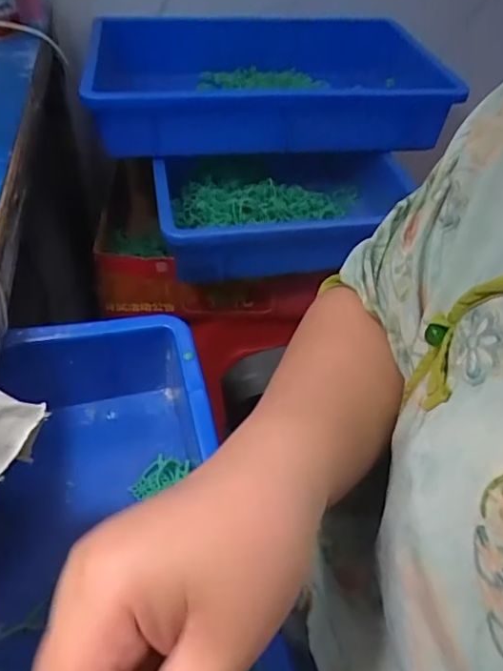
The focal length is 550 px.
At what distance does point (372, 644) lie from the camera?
0.264m

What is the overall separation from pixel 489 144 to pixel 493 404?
0.376 ft

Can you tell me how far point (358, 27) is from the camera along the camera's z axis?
797mm

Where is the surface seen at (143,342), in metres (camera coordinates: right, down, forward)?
(-0.078, 0.005, 0.396)

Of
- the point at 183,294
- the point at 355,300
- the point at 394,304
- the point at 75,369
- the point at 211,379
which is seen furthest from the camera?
the point at 211,379

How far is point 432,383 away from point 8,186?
1.073ft

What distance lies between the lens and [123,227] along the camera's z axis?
78.0 centimetres

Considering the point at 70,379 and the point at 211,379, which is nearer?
the point at 70,379

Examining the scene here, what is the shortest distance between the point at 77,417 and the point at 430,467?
11.13 inches

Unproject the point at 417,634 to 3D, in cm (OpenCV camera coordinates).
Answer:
(6.3, 11.4, 20.8)

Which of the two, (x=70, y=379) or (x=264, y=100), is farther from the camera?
(x=264, y=100)

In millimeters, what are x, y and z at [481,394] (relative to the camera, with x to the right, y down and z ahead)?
(86, 22, 204)

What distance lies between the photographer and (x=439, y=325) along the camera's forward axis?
0.238 metres

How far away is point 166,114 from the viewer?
22.93 inches

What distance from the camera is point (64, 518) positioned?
1.175 feet

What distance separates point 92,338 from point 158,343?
4.7 centimetres

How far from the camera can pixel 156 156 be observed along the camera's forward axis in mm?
638

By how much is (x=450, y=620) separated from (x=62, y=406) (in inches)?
12.07

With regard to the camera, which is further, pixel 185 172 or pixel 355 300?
pixel 185 172

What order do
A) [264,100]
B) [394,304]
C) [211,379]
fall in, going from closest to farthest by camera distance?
[394,304]
[264,100]
[211,379]

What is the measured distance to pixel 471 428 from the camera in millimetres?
203

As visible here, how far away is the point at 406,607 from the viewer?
0.706 ft

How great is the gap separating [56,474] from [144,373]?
0.309 feet
